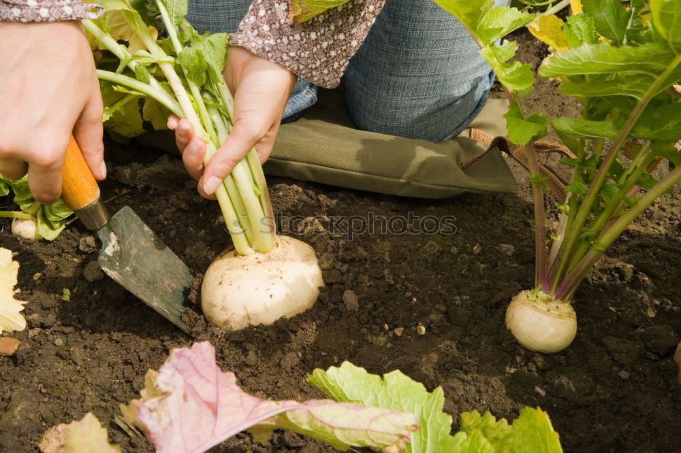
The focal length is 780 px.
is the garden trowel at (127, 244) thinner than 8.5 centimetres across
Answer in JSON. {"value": true}
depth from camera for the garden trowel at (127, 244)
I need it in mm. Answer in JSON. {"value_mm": 755}
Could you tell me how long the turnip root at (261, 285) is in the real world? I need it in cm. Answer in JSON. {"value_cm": 11.7}
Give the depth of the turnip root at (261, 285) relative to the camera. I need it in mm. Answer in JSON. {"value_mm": 739}
